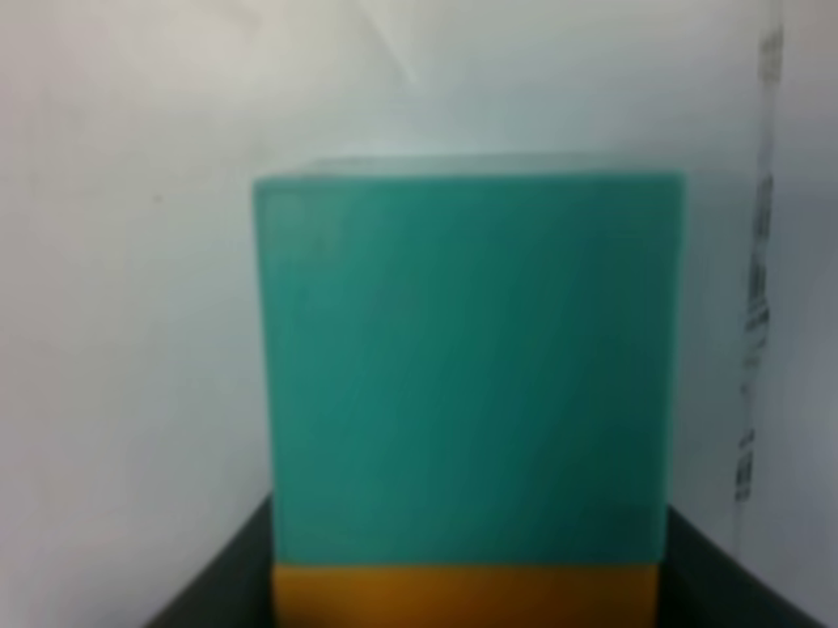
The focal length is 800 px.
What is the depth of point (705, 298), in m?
0.126
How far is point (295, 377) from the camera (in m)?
0.087
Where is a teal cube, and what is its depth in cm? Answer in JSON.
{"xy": [470, 366], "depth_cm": 8.6}
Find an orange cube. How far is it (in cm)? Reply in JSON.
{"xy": [465, 595], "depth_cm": 9.4}
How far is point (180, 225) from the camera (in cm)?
12.2
